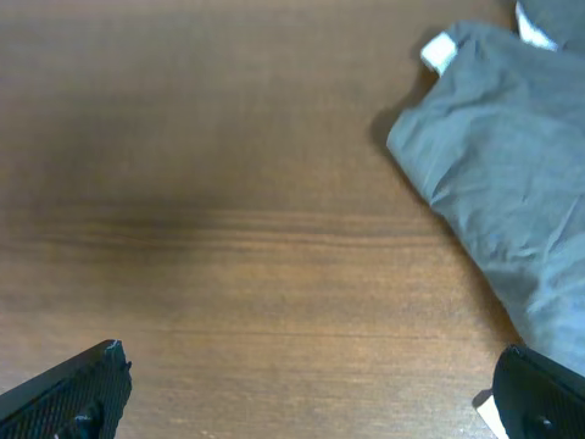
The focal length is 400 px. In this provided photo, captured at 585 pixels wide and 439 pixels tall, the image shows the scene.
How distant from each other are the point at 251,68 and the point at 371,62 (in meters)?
0.12

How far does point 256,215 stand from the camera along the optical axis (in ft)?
1.14

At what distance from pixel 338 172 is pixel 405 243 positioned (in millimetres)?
86

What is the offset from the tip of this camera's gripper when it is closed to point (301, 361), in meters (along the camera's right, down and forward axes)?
(0.003, 0.073, 0.205)

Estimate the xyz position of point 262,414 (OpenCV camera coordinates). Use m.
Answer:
(-0.022, 0.143, 0.290)

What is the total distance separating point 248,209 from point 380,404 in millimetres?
188

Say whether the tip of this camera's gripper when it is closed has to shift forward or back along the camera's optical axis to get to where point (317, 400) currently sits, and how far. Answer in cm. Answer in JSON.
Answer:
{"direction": "forward", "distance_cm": 19.4}

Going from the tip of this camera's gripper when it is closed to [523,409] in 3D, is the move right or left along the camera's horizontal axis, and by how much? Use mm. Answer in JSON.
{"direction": "right", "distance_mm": 45}

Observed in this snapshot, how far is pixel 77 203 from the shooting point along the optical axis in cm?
37.0

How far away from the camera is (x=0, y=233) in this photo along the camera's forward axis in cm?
36.7

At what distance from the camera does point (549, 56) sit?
333 mm

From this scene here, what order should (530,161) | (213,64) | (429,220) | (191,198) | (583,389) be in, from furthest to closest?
(213,64), (191,198), (429,220), (530,161), (583,389)

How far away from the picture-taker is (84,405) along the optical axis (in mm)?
80

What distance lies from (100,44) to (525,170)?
446 millimetres

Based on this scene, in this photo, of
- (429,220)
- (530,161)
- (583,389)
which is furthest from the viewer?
(429,220)

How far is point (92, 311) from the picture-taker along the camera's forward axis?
331 mm

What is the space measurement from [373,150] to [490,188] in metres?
0.11

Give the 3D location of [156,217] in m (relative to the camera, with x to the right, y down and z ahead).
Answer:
(-0.120, -0.002, 0.356)

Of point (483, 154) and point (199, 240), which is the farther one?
point (199, 240)

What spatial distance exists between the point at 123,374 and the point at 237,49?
39.1 cm

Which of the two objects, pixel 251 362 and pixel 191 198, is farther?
pixel 191 198

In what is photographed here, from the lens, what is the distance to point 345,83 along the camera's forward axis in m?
0.39

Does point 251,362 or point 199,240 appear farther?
point 199,240

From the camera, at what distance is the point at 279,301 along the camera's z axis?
318 millimetres

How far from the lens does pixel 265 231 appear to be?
1.116ft

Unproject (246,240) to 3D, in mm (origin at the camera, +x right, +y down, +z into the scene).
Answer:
(-38, 18, 339)

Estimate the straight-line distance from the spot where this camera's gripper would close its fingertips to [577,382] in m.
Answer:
0.05
